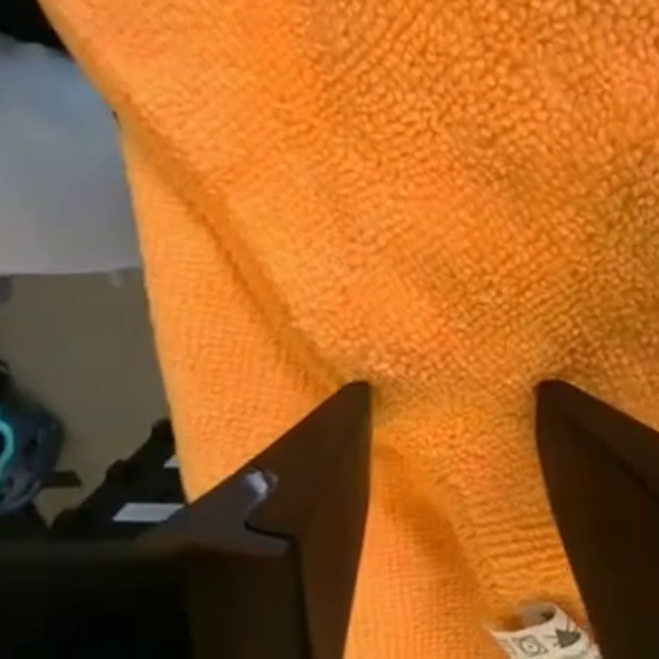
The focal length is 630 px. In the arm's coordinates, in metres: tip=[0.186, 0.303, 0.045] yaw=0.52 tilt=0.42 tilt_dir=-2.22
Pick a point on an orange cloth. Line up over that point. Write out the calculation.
Orange cloth: pixel (501, 176)
Going straight down, the gripper lands at: (473, 418)
Offset right in the image ≈ -0.001 m
Offset up in the image ≈ 0.041 m
Image right, in the arm's axes = (cos(yaw), sin(yaw)) = (cos(0.52), sin(0.52)) = (0.868, 0.497)
Image up, in the arm's axes = (-sin(yaw), cos(yaw)) = (-0.497, 0.868)
Move = offset right · image right + offset up · image up = -0.001 · (0.868, 0.497) + 0.041 · (-0.497, 0.868) = (-0.021, 0.035) m
New position = tip + move = (0.186, 0.303) + (-0.021, 0.035) = (0.165, 0.338) m
Distance to move = √((-0.021)² + 0.035²) = 0.041 m
Lined up already (within 0.02 m)? 0.041 ≥ 0.02, so no
